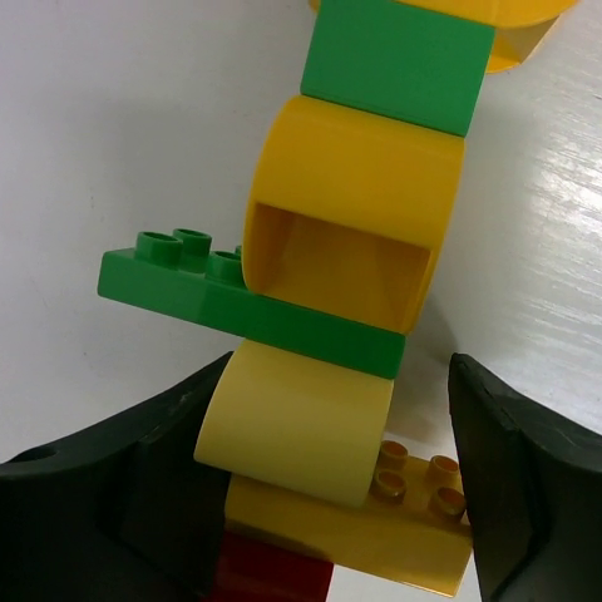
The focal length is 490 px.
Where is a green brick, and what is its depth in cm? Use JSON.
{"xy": [384, 57], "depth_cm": 8.5}
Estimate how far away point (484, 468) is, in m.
0.104
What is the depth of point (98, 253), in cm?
15.7
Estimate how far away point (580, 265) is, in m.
0.134
